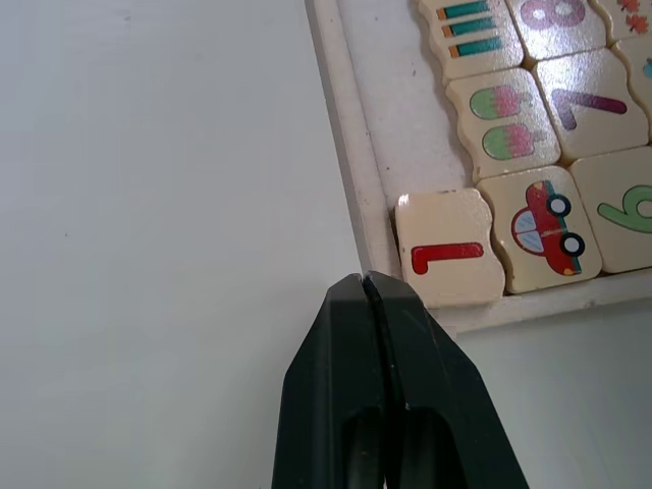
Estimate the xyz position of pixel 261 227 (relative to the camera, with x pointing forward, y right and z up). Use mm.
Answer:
(127, -20, 5)

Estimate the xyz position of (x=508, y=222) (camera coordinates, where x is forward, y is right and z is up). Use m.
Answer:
(0.119, 0.054, 0.006)

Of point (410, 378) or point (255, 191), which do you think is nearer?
point (410, 378)

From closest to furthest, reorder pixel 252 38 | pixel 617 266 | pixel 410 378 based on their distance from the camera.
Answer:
pixel 410 378, pixel 617 266, pixel 252 38

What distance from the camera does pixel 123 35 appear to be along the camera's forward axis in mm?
148

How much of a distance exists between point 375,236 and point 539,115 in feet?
0.215

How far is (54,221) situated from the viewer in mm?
131

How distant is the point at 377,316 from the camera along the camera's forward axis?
0.257 ft

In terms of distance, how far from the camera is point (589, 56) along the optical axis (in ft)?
0.428

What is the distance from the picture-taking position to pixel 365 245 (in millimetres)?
123

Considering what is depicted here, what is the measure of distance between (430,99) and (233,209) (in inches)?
2.91

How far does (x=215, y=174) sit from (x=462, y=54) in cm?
9.1

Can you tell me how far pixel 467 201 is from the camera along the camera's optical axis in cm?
12.1

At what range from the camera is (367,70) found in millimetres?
137

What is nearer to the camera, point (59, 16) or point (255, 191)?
point (255, 191)

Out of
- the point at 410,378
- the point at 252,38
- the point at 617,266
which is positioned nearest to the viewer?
the point at 410,378

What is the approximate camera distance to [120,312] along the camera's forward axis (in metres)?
0.122

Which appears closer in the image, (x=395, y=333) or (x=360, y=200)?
(x=395, y=333)

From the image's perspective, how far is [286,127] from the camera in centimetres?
13.5

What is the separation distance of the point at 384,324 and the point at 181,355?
7.1 cm

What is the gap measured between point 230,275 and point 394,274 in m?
0.050

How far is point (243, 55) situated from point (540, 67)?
101 millimetres

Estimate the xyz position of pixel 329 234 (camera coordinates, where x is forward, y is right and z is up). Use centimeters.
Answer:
(12.5, 0.1, 0.3)
